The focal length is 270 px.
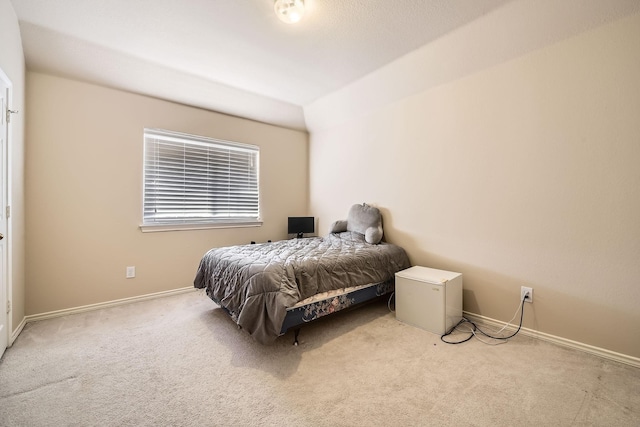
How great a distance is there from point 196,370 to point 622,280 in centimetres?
297

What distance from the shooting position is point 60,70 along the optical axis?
2.59 metres

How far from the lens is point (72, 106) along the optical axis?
273 centimetres

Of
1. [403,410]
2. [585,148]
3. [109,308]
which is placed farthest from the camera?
[109,308]

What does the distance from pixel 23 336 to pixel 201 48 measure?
288 centimetres

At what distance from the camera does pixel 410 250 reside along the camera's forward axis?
3162 millimetres

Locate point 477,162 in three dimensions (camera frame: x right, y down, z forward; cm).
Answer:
(150, -48, 258)

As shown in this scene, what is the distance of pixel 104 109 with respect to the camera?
289cm

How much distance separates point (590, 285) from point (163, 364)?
123 inches

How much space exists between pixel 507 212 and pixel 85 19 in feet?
12.6

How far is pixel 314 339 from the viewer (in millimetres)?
2227

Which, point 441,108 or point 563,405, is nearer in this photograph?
point 563,405

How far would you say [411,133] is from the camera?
10.2 feet

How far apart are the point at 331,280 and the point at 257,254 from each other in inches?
29.0

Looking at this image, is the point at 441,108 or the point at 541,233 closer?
the point at 541,233

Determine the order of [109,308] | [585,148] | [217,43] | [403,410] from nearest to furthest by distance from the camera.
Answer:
[403,410] → [585,148] → [217,43] → [109,308]

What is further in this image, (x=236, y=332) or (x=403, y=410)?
(x=236, y=332)

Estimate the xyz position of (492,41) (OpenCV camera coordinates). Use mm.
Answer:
(1449, -1445, 2285)

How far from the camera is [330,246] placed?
3.01m

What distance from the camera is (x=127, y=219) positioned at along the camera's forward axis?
303 cm

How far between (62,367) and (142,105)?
263 centimetres

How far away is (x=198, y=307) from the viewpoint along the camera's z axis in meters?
2.92

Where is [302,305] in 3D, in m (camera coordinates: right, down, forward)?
(-0.14, 0.72, 2.12)
